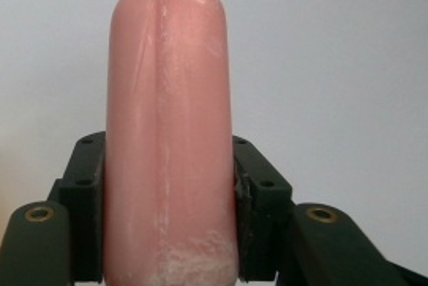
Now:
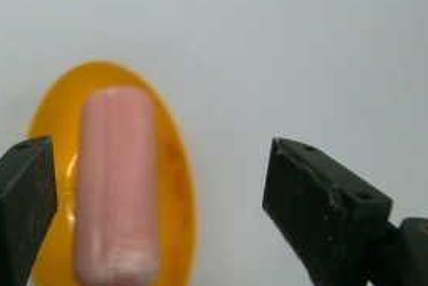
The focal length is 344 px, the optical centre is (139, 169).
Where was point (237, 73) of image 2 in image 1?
[67, 90]
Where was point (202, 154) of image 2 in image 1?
[35, 173]
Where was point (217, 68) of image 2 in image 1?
[47, 89]
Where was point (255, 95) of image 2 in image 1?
[83, 109]
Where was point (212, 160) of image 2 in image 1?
[44, 178]
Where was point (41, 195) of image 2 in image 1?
on the gripper
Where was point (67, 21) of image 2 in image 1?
out of view
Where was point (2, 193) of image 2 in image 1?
on the gripper
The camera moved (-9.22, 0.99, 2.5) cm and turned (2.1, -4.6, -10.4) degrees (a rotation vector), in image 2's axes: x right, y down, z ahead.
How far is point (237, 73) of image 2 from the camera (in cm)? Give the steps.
In image 1: (67, 90)
Lens distortion: small
Corrected for the turn = (67, 90) rotated by (-2.1, 4.6, 10.4) degrees = (110, 95)
Shift in x = 110 - 237 = -127 px
Pixels from centre = 110 - 139 = -29 px
Depth = (focal length × move right - pixels from centre × move ahead) / shift = (344 × (-9.22) - (-29) × 2.5) / (-127) = (-3171.68 - (-72.5)) / (-127) = -3099.18 / (-127) = 24.4 cm
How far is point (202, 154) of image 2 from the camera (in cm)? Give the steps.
In image 1: (35, 173)
Lens distortion: small
Corrected for the turn = (35, 173) rotated by (-2.1, 4.6, 10.4) degrees = (64, 169)
Shift in x = 64 - 202 = -138 px
Pixels from centre = 64 - 139 = -75 px
Depth = (focal length × move right - pixels from centre × move ahead) / shift = (344 × (-9.22) - (-75) × 2.5) / (-138) = (-3171.68 - (-187.5)) / (-138) = -2984.18 / (-138) = 21.6 cm
